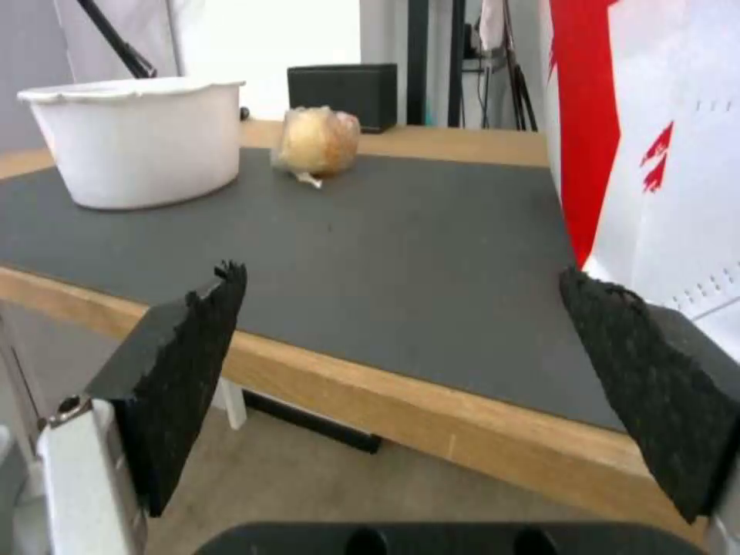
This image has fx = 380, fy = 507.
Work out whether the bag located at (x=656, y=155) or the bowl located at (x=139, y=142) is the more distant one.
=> The bowl is further.
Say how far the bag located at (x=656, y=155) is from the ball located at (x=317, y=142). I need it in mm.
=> Around 364 mm.
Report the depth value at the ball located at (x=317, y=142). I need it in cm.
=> 46.7 cm, roughly.
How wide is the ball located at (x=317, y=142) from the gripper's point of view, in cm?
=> About 9.7 cm.
